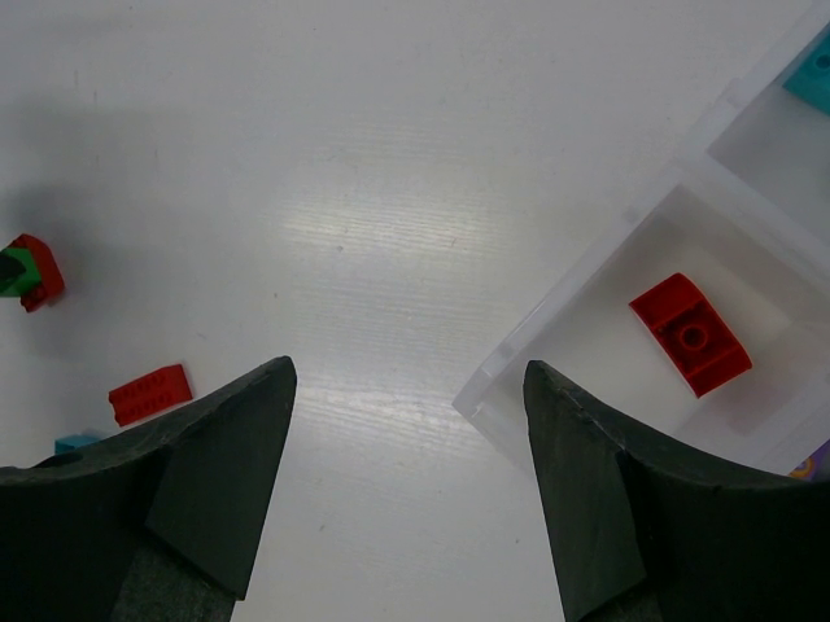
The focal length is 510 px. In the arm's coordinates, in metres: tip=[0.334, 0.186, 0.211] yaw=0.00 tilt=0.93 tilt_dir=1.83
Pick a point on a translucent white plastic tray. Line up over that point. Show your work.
Translucent white plastic tray: at (733, 217)
Going straight down, the gripper lands at: (498, 345)
Error right in the image ≈ 0.109 m
Error up in the image ≈ 0.060 m
Image right, in the arm's axes = (cos(yaw), sin(yaw)) = (cos(0.00), sin(0.00)) = (1.000, 0.000)
Image up, in the arm's axes = (-sin(yaw), cos(yaw)) = (0.000, 1.000)
Move = error right * image right + error up * image up = 0.109 * (1.000, 0.000) + 0.060 * (0.000, 1.000) = (0.109, 0.060) m
New position = tip + move = (0.334, 0.186) + (0.109, 0.060) = (0.443, 0.246) m
Length of the move = sqrt(0.109^2 + 0.060^2) = 0.124 m
Already lined up (within 0.02 m)? 0.124 >= 0.02, so no
